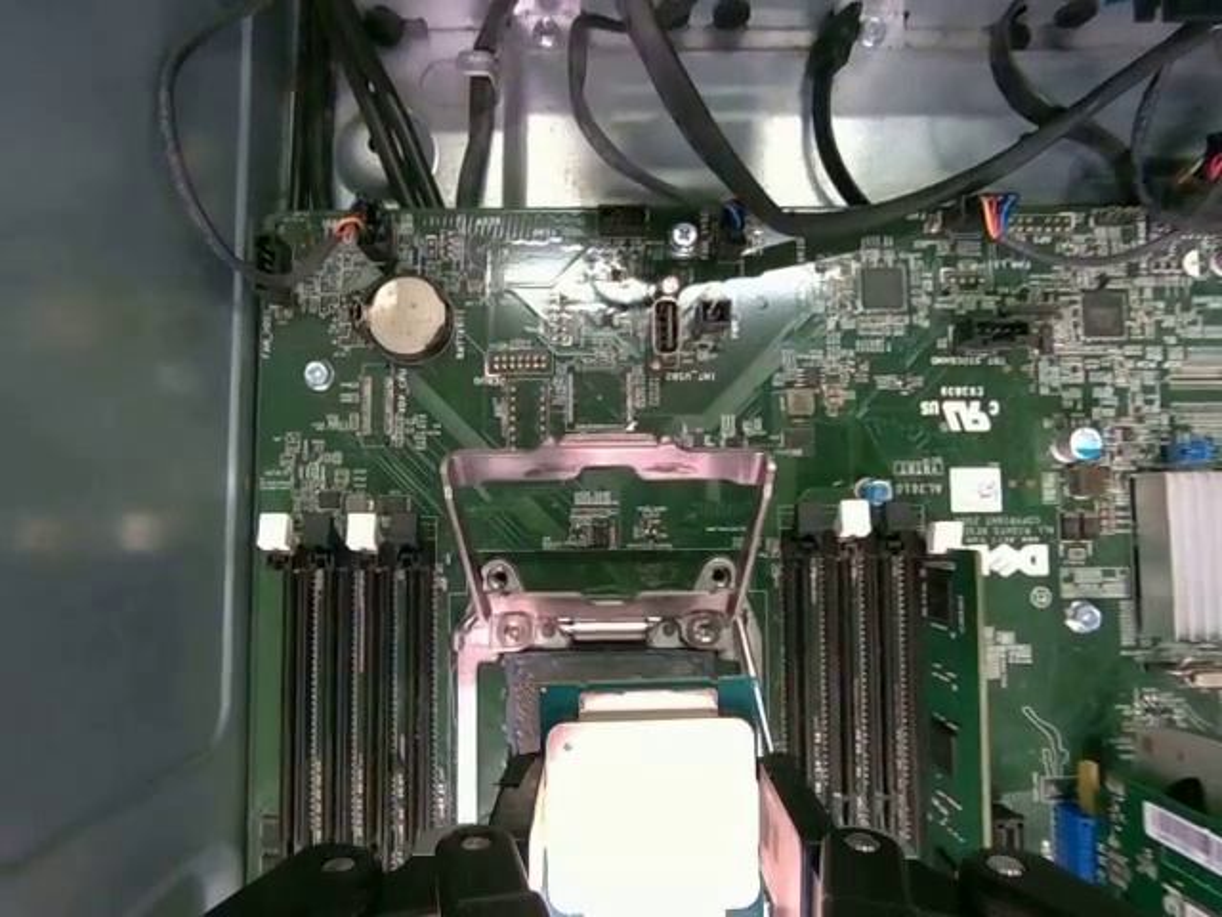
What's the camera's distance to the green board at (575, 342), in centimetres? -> About 19.7 cm
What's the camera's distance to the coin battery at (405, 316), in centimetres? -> About 19.1 cm
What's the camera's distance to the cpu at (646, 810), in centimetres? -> About 14.6 cm
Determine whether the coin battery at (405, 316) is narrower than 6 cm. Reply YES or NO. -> YES
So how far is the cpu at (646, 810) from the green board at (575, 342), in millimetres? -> About 112 mm
